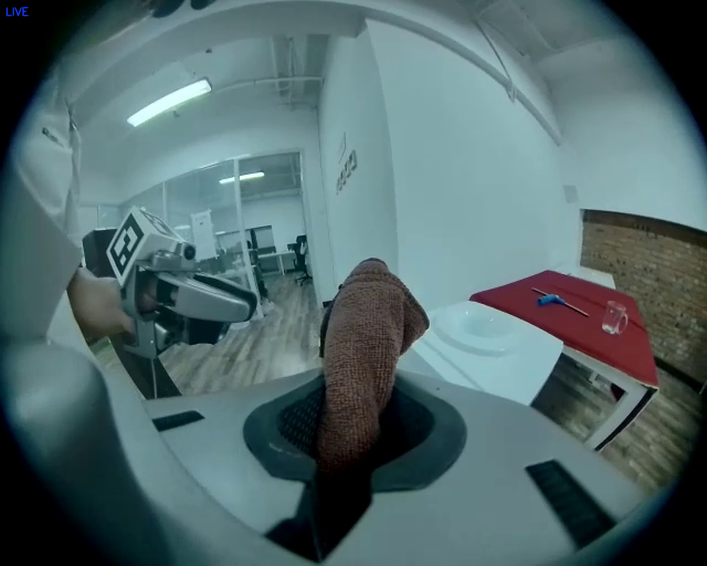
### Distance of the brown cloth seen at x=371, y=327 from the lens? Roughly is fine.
approx. 88 mm

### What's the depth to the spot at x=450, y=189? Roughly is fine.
approx. 523 mm

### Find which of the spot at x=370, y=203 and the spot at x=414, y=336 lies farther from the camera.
the spot at x=370, y=203

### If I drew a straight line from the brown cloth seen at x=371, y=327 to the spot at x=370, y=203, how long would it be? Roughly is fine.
approx. 689 mm

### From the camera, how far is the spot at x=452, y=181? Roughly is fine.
approx. 518 mm

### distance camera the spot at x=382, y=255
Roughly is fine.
approx. 644 mm

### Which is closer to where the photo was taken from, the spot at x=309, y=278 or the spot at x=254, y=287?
the spot at x=254, y=287

